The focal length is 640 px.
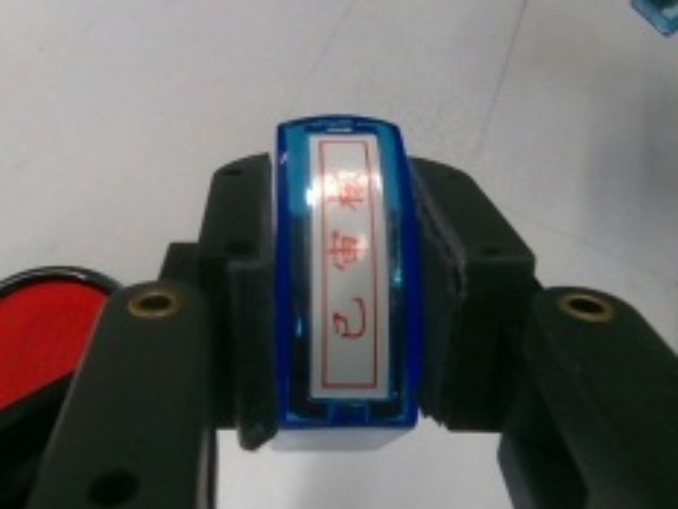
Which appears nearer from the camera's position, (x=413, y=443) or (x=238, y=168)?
(x=238, y=168)

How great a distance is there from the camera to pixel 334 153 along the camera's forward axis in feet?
0.350

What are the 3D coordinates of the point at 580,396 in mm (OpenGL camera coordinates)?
(25, -15, -68)

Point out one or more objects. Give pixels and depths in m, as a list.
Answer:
- blue stamp (346,285): 0.100 m

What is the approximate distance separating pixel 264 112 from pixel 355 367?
221mm

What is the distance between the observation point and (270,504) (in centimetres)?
20.5

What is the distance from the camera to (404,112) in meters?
0.322

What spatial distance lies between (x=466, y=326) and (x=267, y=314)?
0.090ft

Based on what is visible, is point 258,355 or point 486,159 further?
point 486,159

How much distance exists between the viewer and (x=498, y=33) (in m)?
0.374

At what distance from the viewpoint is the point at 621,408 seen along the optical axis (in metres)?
0.065

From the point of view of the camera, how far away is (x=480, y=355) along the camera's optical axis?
0.298 feet

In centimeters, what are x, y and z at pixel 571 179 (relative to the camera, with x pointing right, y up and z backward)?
(11.3, 3.6, -32.1)

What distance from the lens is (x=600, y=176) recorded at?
1.076 ft

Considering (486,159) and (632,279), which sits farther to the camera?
(486,159)

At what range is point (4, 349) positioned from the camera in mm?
200

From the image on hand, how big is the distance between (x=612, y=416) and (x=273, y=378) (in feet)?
0.156

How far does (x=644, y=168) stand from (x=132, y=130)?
0.256 metres
